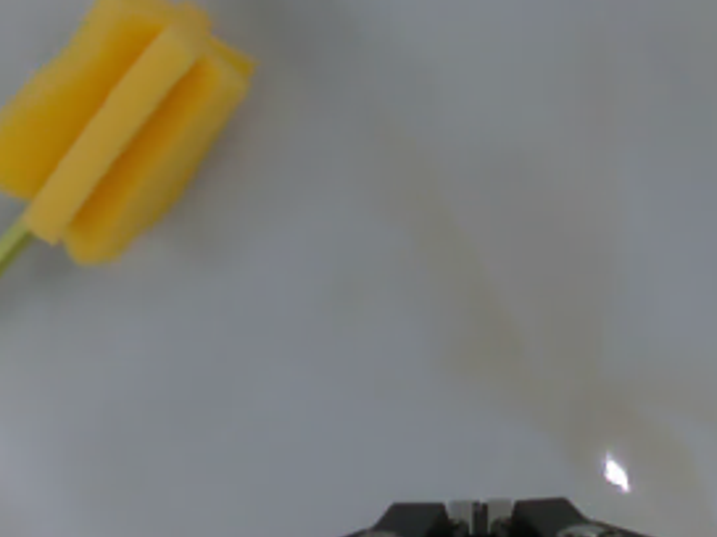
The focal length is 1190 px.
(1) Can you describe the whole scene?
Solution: A yellow, foam-like object with a thin green stem or handle lies in the upper left on a smooth, pale grey surface. The surface has faint brownish smudges and a bright reflection toward the lower right. The dark tips of the gripper show at the bottom edge.
(2) The spot at pixel 88,159 is how far from the camera?
Solution: Along the camera's viewing axis, the spot at pixel 88,159 is 33.4 cm out.
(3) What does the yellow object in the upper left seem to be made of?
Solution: Soft foam or sponge
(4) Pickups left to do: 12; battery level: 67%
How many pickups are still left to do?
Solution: 12 pickups
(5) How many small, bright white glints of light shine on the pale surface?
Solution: One
